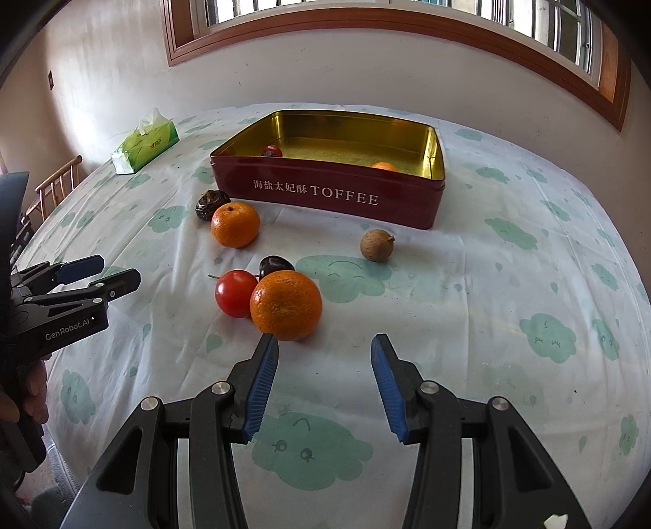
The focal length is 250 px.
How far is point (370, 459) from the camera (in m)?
0.11
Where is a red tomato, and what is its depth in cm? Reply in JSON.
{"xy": [234, 289], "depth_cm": 14.9}
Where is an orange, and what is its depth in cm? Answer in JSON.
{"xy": [285, 304], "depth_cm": 13.3}
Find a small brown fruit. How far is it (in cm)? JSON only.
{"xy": [376, 247], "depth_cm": 17.7}
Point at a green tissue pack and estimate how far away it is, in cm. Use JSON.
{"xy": [154, 134], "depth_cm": 35.7}
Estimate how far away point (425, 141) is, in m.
0.29
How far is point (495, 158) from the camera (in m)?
0.34
